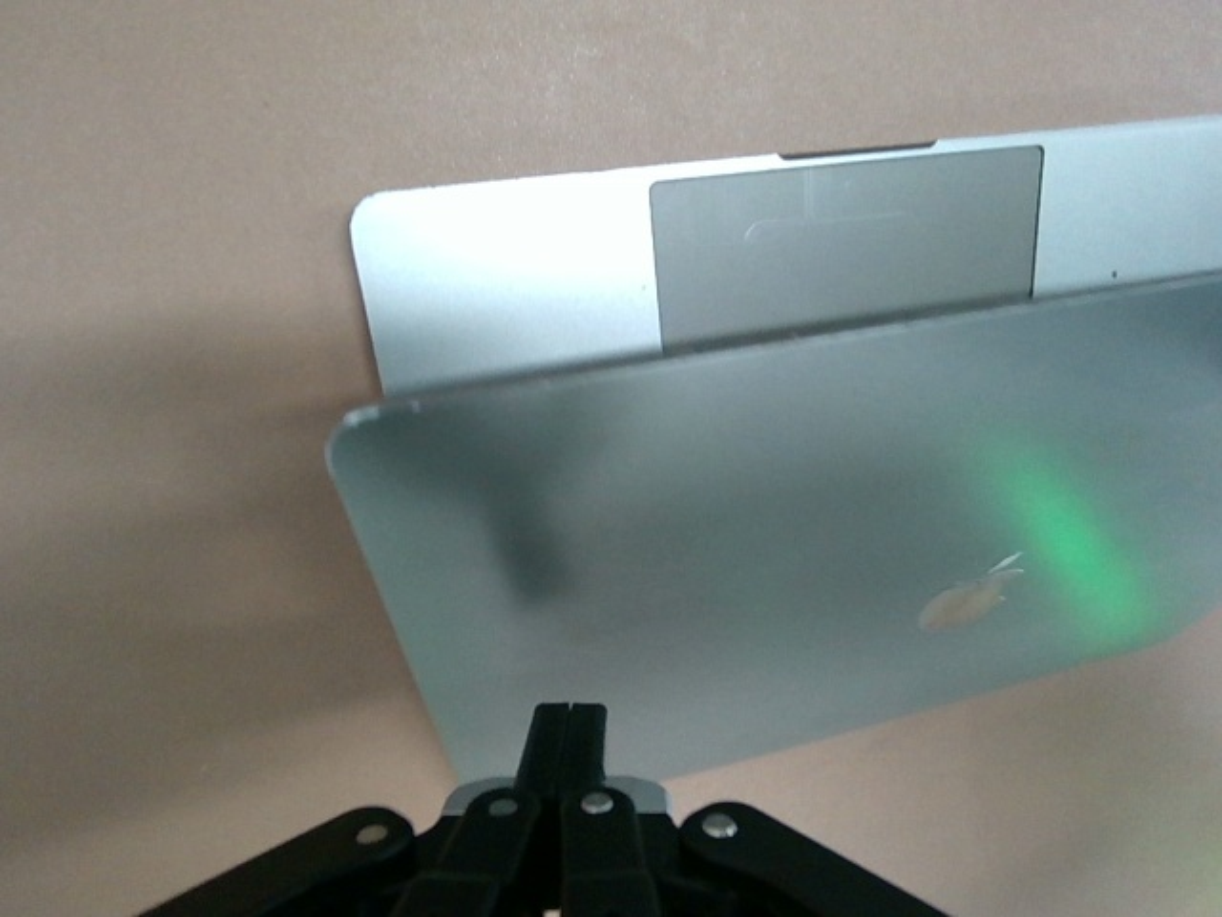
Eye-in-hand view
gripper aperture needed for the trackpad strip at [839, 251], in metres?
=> 0.048 m
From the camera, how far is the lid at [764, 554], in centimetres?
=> 25.2 cm
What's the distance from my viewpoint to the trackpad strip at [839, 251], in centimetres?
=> 23.2 cm
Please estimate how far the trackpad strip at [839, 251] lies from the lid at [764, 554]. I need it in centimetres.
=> 10.2 cm
